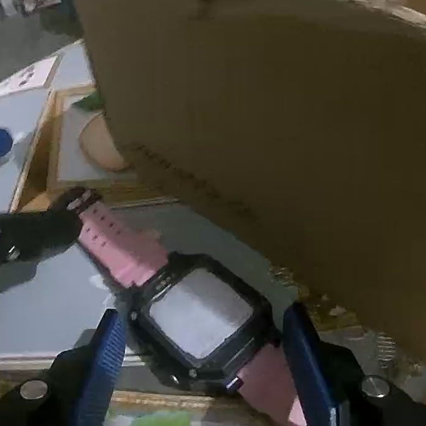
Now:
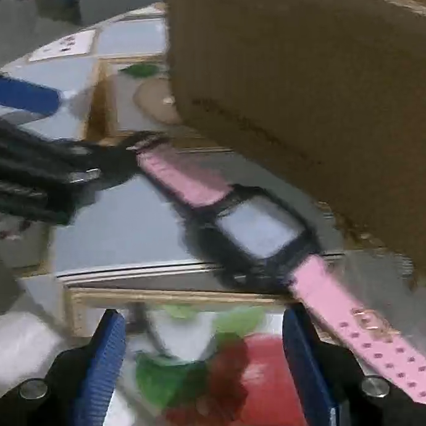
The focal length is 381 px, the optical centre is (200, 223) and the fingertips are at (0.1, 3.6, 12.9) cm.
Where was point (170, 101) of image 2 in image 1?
[111, 143]
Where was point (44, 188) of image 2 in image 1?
out of view
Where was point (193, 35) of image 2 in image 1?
[115, 67]
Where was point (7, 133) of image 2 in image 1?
out of view
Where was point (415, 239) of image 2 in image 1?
[397, 313]
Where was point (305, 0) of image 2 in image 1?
[212, 8]
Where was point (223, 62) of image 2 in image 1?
[151, 100]
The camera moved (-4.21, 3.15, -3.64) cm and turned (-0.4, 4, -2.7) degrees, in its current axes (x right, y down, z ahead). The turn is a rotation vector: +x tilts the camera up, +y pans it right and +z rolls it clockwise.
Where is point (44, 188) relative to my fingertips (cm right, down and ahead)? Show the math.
In image 1: out of view, so can't triangulate
Depth by eye ~ 13.6 cm
Right of the camera ~ -6.0 cm
Down from the camera ~ -1.3 cm
From the fingertips = (right, down, depth) - fingertips = (-6.0, -1.3, 13.6) - (0.1, 3.6, 12.9) = (-6.1, -4.9, 0.7) cm
Between the fingers? no
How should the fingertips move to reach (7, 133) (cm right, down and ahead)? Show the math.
In image 1: out of view, so can't triangulate
Depth by eye ~ 13.7 cm
Right of the camera ~ -7.8 cm
Down from the camera ~ -3.6 cm
From the fingertips = (right, down, depth) - fingertips = (-7.8, -3.6, 13.7) - (0.1, 3.6, 12.9) = (-7.9, -7.2, 0.8) cm
Between the fingers? no
